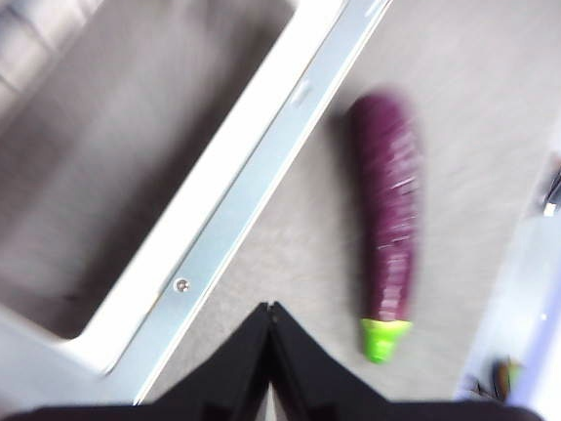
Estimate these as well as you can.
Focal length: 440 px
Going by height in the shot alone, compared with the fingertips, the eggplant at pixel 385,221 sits higher.
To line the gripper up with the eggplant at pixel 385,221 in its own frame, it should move 7 cm to the right and 2 cm down.
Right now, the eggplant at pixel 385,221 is 17 cm from the gripper tips.
